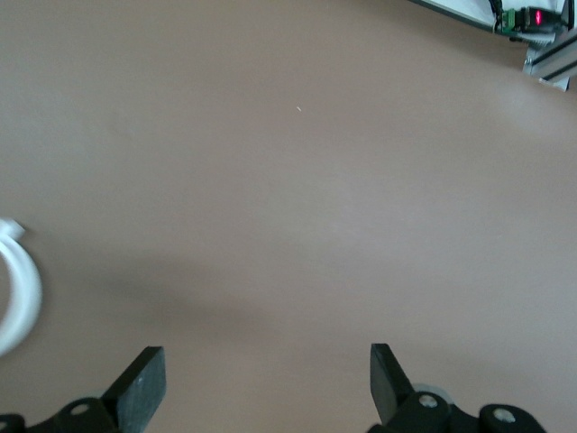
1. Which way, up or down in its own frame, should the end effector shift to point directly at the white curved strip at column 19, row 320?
down
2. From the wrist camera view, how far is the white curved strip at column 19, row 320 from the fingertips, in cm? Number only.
38.2
